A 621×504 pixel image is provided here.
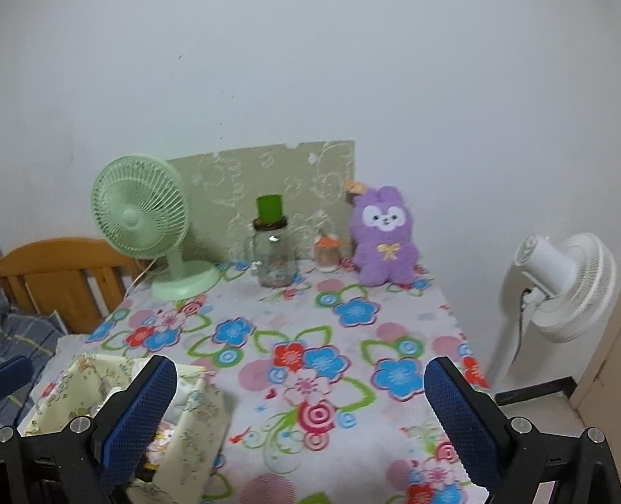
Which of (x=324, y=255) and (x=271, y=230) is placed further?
(x=324, y=255)

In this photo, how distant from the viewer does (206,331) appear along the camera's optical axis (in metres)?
0.516

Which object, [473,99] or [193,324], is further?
[473,99]

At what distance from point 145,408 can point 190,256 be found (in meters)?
0.761

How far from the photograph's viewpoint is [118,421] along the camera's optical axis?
65 millimetres

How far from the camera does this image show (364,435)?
0.307 m

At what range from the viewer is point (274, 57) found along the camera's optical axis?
58.7 centimetres

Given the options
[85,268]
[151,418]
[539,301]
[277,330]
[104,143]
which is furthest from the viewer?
[85,268]

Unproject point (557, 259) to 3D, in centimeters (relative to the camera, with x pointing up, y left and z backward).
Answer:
(-0.7, -57.4, -54.5)

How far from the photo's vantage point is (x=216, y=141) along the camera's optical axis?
2.201 ft

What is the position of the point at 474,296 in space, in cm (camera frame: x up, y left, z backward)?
(-12.1, -47.5, -79.3)

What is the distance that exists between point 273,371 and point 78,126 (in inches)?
33.19

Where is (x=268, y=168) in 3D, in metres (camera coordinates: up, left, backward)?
(0.196, 0.097, -0.694)

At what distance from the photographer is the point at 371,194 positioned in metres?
0.672

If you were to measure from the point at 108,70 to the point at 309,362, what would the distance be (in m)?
0.859

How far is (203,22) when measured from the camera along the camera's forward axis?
1.791 ft

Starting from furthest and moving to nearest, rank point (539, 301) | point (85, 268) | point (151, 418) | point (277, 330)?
point (85, 268) → point (539, 301) → point (277, 330) → point (151, 418)

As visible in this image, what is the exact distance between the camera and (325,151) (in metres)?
0.674

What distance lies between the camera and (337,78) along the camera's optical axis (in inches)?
23.74

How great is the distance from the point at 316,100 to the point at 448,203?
395 mm

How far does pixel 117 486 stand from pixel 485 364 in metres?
1.121

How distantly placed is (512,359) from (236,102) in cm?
100.8

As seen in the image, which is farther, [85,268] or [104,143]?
[85,268]
